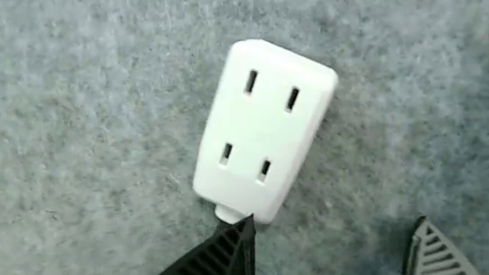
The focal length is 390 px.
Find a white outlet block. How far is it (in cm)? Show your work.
Location: (264, 133)
Edge pixels: (209, 116), (305, 155)
Span in the image = sqrt((305 - 209)**2 + (155 - 116)**2) = 104 px
Actual span ~ 3.0 cm
Distance = focal length * actual span / span in the image = 390 * 3.0 / 104 = 11.2 cm
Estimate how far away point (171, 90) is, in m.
0.133
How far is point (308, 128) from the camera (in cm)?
10.9
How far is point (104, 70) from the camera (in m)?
0.138
